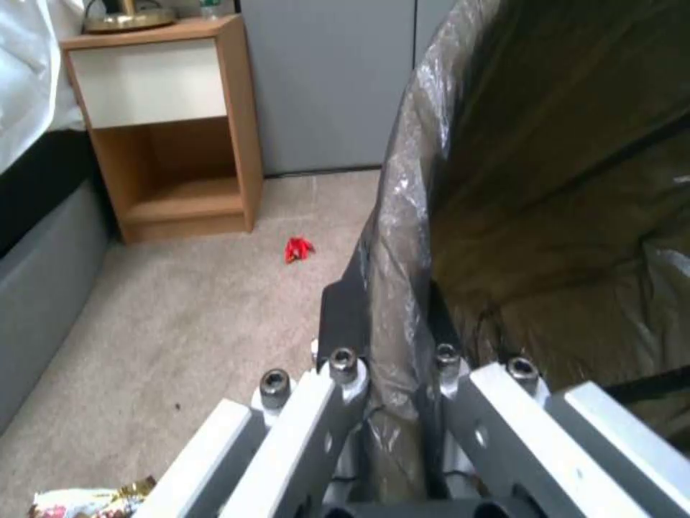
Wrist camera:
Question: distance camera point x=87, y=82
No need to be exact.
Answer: 92 centimetres

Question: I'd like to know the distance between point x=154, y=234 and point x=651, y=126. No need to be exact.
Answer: 122 centimetres

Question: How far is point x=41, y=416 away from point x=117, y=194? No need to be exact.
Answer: 55 centimetres

